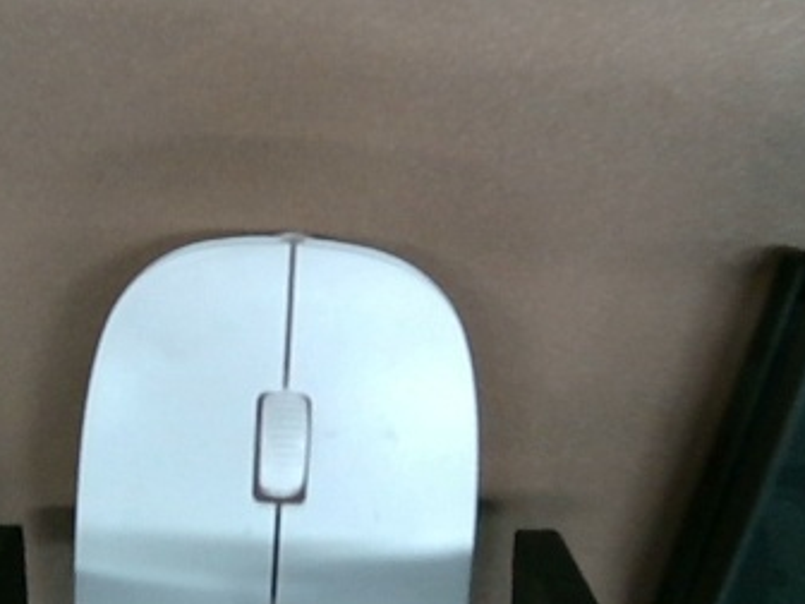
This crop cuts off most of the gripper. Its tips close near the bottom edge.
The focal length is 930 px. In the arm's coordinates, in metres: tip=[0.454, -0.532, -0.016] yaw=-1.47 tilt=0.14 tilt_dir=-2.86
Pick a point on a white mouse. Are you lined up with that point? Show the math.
White mouse: at (274, 492)
Going straight down, the gripper lands at: (267, 589)
Error right in the picture ≈ 0.004 m
Error up in the picture ≈ 0.037 m
Picture right, in the arm's axes = (cos(yaw), sin(yaw)) = (cos(-1.47), sin(-1.47)) = (0.101, -0.995)
Picture up, in the arm's axes = (-sin(yaw), cos(yaw)) = (0.995, 0.101)
Move = error right × picture right + error up × picture up = 0.004 × (0.101, -0.995) + 0.037 × (0.995, 0.101) = (0.037, 0.000) m
Goal = tip + move = (0.454, -0.532) + (0.037, 0.000) = (0.491, -0.532) m
Distance to move = √(0.037² + 0.000²) = 0.037 m
Lined up (within 0.02 m)? 0.037 ≥ 0.02, so no
